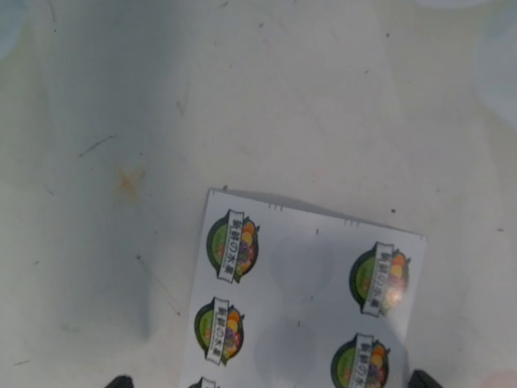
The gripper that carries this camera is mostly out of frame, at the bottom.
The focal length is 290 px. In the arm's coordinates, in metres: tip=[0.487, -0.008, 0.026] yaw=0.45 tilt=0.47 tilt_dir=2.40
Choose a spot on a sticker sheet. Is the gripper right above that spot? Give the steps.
Sticker sheet: at (298, 308)
Where the gripper would land: (271, 365)
Error right in the image ≈ 0.010 m
Error up in the image ≈ 0.020 m
Image right, in the arm's axes = (cos(yaw), sin(yaw)) = (cos(0.45), sin(0.45)) = (0.900, 0.435)
Image up, in the arm's axes = (-sin(yaw), cos(yaw)) = (-0.435, 0.900)
Move = error right × image right + error up × image up = 0.010 × (0.900, 0.435) + 0.020 × (-0.435, 0.900) = (0.000, 0.022) m
Target = tip + move = (0.487, -0.008) + (0.000, 0.022) = (0.487, 0.014) m
Distance to move = √(0.000² + 0.022²) = 0.022 m
Lined up (within 0.02 m)? 0.022 ≥ 0.02, so no
